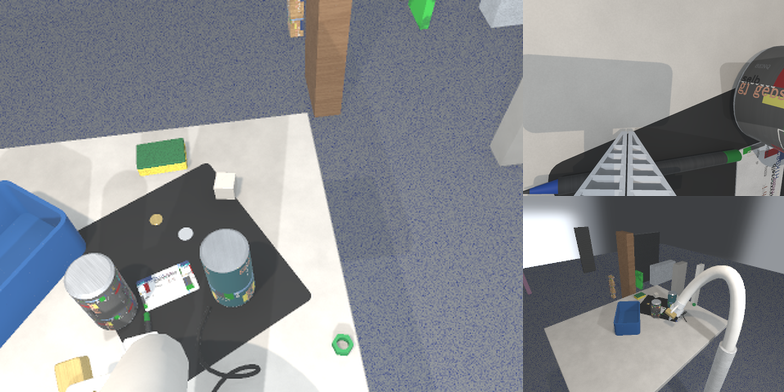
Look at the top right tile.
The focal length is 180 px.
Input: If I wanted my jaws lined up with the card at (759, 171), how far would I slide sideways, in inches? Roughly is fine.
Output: Best guess: 4 in right.
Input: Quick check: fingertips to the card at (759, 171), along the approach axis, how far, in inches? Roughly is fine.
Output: 1 in in the pointing direction.
